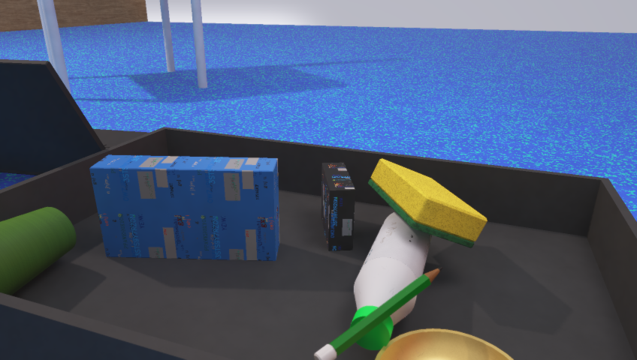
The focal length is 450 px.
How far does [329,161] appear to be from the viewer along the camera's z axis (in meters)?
0.613

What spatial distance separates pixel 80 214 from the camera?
55.6 centimetres

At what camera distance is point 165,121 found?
1021mm

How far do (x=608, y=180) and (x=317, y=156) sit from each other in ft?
1.131

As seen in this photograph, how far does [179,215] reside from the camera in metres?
0.460

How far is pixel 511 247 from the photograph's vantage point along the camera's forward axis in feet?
1.668

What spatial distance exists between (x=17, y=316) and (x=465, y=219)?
349mm

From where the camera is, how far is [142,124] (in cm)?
100.0

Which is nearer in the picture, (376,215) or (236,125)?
(376,215)

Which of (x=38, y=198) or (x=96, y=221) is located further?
(x=96, y=221)

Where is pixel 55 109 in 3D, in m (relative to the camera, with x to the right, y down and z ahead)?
(-0.336, -0.090, 0.578)

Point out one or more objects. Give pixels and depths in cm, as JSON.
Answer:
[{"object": "laptop", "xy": [44, 121], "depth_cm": 60.0}, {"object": "box", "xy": [337, 206], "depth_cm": 47.8}, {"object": "pencil", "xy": [375, 317], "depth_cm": 31.5}, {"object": "sponge", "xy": [427, 204], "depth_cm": 39.1}]

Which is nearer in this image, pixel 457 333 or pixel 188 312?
pixel 457 333

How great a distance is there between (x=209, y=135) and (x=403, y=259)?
0.388 metres

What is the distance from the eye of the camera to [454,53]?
239.7 centimetres

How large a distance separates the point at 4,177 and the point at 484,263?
2.301 feet

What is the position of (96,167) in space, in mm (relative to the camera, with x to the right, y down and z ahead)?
(-217, -12, 444)

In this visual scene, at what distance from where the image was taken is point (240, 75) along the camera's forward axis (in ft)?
5.406
